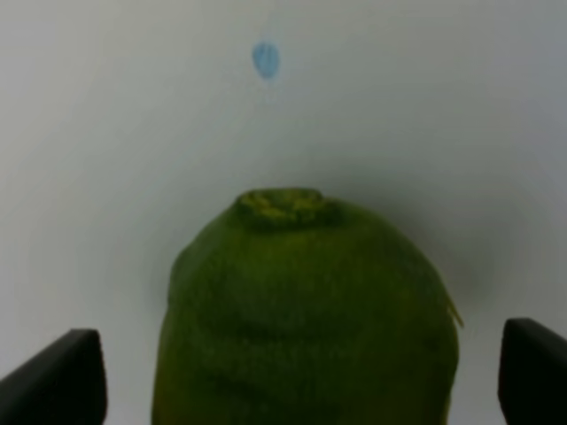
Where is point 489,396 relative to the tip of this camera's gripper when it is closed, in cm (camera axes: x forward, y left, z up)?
(3.7, -5.6, -2.2)

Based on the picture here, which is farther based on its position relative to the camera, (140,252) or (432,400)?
(140,252)

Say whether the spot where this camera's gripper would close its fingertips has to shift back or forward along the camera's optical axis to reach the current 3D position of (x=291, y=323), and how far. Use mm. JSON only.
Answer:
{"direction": "back", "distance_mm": 23}

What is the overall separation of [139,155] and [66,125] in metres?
0.020

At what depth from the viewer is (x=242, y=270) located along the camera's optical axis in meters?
0.101

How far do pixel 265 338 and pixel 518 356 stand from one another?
0.053m

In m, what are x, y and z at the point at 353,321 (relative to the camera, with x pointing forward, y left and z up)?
(0.097, -0.013, -0.019)

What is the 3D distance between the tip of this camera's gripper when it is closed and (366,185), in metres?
0.048

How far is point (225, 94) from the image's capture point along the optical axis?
13.7cm

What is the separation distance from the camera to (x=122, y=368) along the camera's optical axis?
156 mm

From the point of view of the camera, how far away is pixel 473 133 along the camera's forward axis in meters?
0.139

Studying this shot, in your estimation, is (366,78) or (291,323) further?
(366,78)

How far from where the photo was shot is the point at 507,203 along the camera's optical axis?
0.470 feet

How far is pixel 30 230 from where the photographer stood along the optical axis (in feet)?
0.480

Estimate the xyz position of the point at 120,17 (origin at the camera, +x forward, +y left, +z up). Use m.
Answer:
(0.133, 0.040, 0.049)

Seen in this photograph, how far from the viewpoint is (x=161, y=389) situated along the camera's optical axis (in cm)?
10.9

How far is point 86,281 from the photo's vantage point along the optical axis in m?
0.150

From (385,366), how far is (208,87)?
0.081 m

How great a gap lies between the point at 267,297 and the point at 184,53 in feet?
0.231

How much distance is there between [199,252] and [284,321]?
2.6cm

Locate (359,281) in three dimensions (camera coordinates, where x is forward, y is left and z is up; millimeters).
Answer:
(100, -14, -12)

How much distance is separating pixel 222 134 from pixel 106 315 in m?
0.062

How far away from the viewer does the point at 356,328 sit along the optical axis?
3.81 inches

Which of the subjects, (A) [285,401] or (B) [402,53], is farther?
(B) [402,53]

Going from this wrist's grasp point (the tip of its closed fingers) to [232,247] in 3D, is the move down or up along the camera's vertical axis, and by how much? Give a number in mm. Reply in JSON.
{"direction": "up", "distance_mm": 25}
